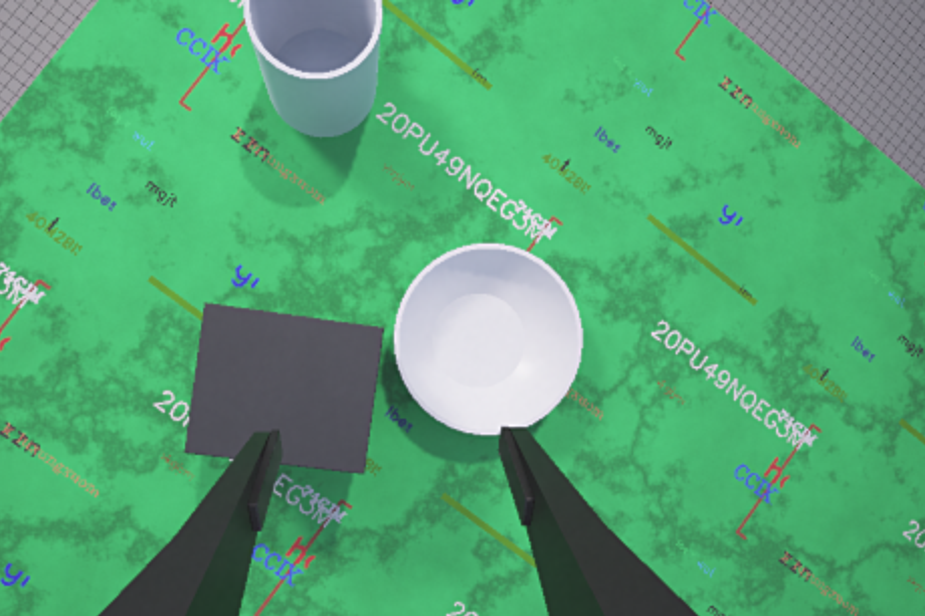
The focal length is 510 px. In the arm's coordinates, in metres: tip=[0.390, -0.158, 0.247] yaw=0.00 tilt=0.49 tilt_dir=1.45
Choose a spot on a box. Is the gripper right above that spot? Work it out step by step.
Box: at (284, 387)
Going straight down, the gripper lands at: (370, 392)
Gap right in the image ≈ -0.047 m
Gap up in the image ≈ 0.011 m
Image right, in the arm's axes = (cos(yaw), sin(yaw)) = (cos(0.00), sin(0.00)) = (1.000, 0.000)
Image up, in the arm's axes = (-sin(yaw), cos(yaw)) = (0.000, 1.000)
Move = gap right × image right + gap up × image up = -0.047 × (1.000, 0.000) + 0.011 × (0.000, 1.000) = (-0.047, 0.011) m
Goal = tip + move = (0.390, -0.158) + (-0.047, 0.011) = (0.343, -0.147) m
Distance to move = √((-0.047)² + 0.011²) = 0.048 m
Lined up (within 0.02 m)? 0.048 ≥ 0.02, so no
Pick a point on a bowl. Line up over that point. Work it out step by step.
Bowl: at (487, 339)
Going straight down, the gripper lands at: (370, 392)
Gap right in the image ≈ 0.085 m
Gap up in the image ≈ 0.037 m
Image right, in the arm's axes = (cos(yaw), sin(yaw)) = (cos(0.00), sin(0.00)) = (1.000, 0.000)
Image up, in the arm's axes = (-sin(yaw), cos(yaw)) = (0.000, 1.000)
Move = gap right × image right + gap up × image up = 0.085 × (1.000, 0.000) + 0.037 × (0.000, 1.000) = (0.085, 0.037) m
Goal = tip + move = (0.390, -0.158) + (0.085, 0.037) = (0.475, -0.121) m
Distance to move = √(0.085² + 0.037²) = 0.093 m
Lined up already (within 0.02 m)? 0.093 ≥ 0.02, so no
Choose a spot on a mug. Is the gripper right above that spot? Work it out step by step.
Mug: at (318, 49)
Going straight down, the gripper lands at: (370, 392)
Gap right in the image ≈ -0.031 m
Gap up in the image ≈ 0.242 m
Image right, in the arm's axes = (cos(yaw), sin(yaw)) = (cos(0.00), sin(0.00)) = (1.000, 0.000)
Image up, in the arm's axes = (-sin(yaw), cos(yaw)) = (0.000, 1.000)
Move = gap right × image right + gap up × image up = -0.031 × (1.000, 0.000) + 0.242 × (0.000, 1.000) = (-0.031, 0.242) m
Goal = tip + move = (0.390, -0.158) + (-0.031, 0.242) = (0.359, 0.084) m
Distance to move = √((-0.031)² + 0.242²) = 0.244 m
Lined up (within 0.02 m)? 0.244 ≥ 0.02, so no
